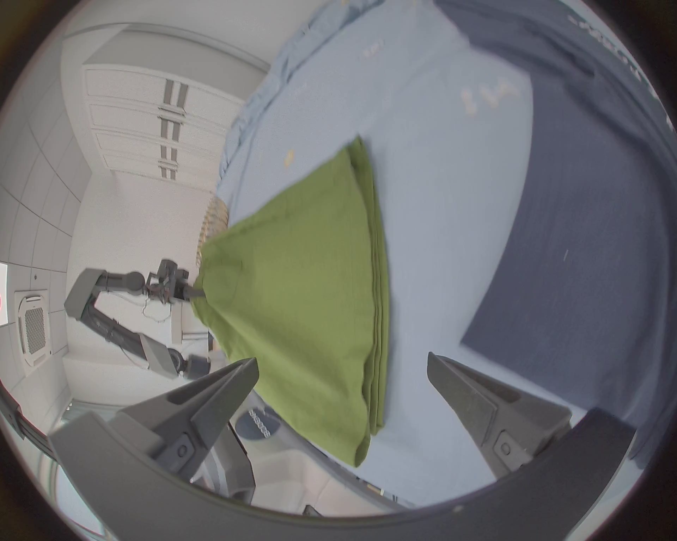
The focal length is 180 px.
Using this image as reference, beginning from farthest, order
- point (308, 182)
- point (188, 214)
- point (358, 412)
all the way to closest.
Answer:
point (188, 214) → point (308, 182) → point (358, 412)

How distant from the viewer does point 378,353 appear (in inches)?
5.06

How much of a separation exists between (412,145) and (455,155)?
0.040m

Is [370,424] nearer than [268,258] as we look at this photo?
Yes

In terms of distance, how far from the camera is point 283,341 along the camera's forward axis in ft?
0.646

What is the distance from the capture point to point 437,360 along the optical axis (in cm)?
7.9

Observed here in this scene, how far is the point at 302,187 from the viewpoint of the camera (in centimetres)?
21.4

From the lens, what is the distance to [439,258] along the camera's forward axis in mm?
111

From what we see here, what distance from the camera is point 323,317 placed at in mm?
166

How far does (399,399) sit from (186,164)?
252.2 cm

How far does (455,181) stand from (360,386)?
167 mm

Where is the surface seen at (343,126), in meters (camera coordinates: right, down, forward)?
(0.009, -0.182, 0.194)

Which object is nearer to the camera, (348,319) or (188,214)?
(348,319)

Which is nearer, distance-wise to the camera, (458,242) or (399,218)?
(458,242)

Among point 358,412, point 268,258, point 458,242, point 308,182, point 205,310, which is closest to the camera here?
point 458,242

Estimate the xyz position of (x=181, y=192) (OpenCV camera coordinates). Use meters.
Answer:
(-2.110, -1.063, 1.884)

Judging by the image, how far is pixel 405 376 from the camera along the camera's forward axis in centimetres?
11.6

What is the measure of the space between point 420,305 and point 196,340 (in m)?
3.843

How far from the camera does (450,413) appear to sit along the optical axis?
0.089 m

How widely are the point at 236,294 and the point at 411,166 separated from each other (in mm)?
341

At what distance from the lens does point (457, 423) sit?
8.5cm

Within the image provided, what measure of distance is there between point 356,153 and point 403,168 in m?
0.059

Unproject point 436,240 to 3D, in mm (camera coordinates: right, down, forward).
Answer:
(67, -21, 113)
